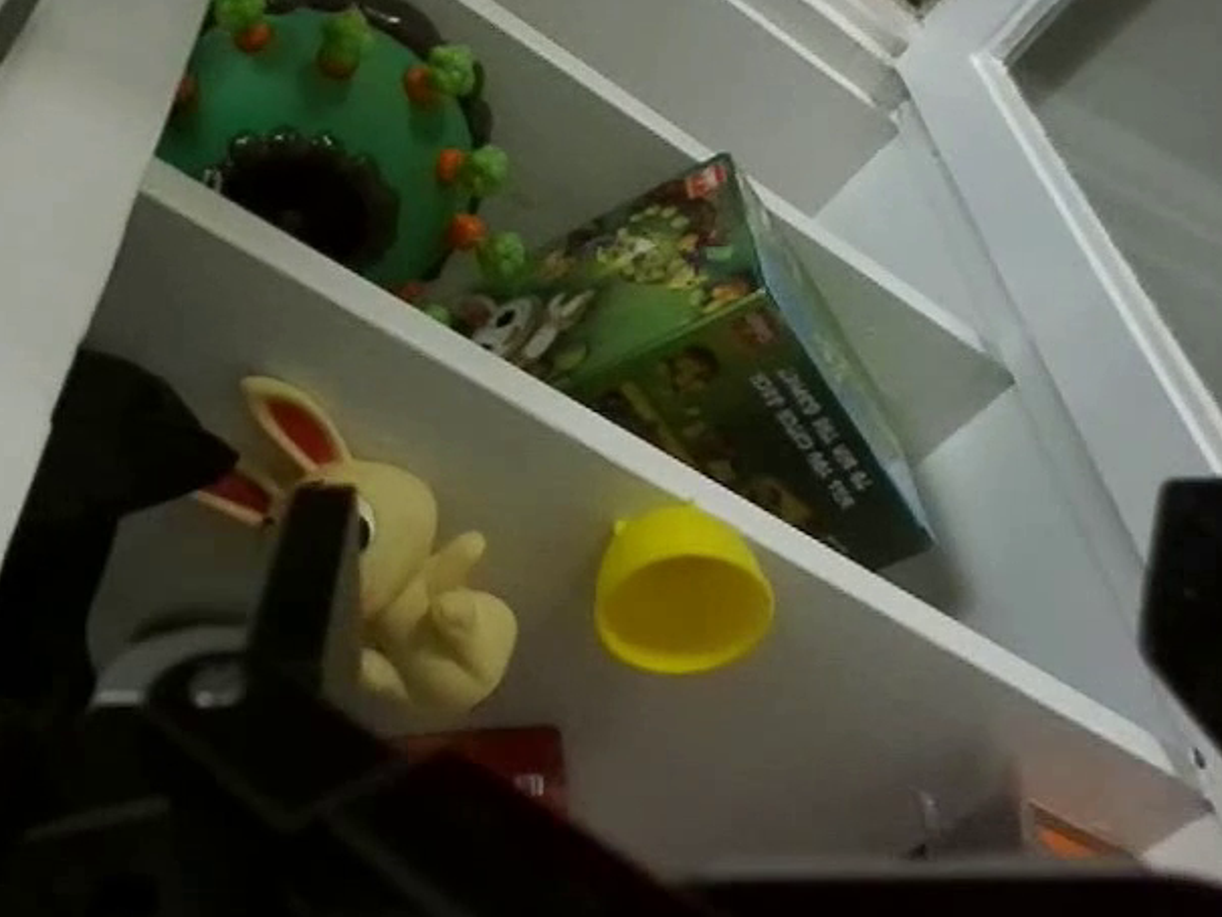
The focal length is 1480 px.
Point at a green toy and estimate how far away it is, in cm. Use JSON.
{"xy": [312, 95], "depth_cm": 67.2}
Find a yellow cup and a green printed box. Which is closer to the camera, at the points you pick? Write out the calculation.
Yellow cup: at (683, 588), depth ≈ 50.2 cm
Green printed box: at (734, 370), depth ≈ 68.0 cm
Depths: 50.2 < 68.0
Closer: yellow cup
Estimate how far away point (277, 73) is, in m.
0.670
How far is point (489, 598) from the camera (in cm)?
50.1
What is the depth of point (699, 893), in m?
0.096
